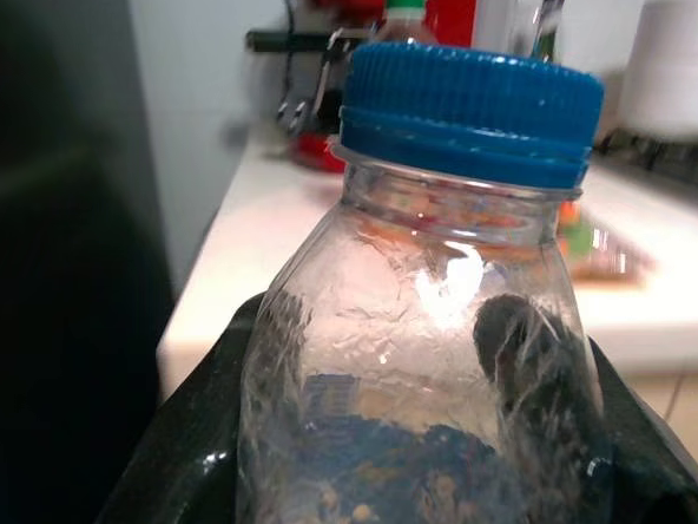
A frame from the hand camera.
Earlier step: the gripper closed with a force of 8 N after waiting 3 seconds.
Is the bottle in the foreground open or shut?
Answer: The bottle is shut, with its cap on.
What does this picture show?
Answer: A clear plastic bottle with a blue cap is held between dark gripper fingers, with a blurry white counter and various items behind it.
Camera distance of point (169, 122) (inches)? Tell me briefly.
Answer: About 31 inches.
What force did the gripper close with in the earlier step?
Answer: 8 N
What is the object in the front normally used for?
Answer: Holding drinks
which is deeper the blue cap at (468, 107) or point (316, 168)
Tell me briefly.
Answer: Point (316, 168) is more distant.
